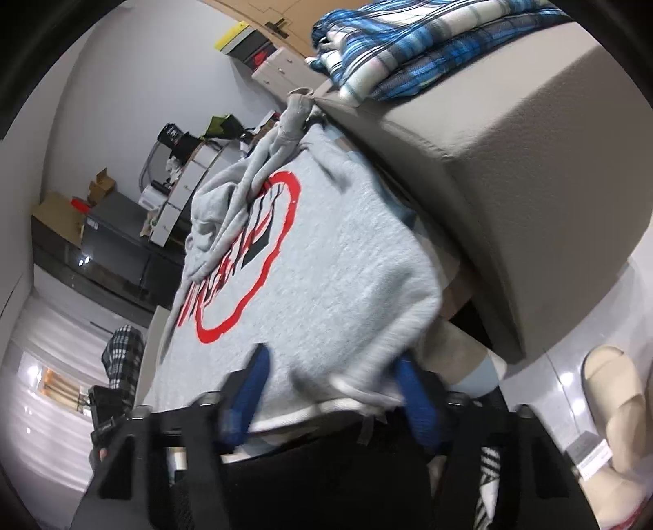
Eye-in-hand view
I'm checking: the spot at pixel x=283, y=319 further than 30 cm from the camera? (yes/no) no
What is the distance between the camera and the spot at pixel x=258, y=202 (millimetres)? The spot at pixel x=258, y=202 sits about 369 mm away.
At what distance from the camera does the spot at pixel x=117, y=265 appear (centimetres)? It's roughly 174.1 cm from the lens.
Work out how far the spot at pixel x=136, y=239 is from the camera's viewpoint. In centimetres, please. Maybe 167.0 cm.
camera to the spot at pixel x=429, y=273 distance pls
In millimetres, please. It's 109 mm away.
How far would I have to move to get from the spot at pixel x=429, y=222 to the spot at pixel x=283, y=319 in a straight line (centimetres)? Approximately 13.2 cm.
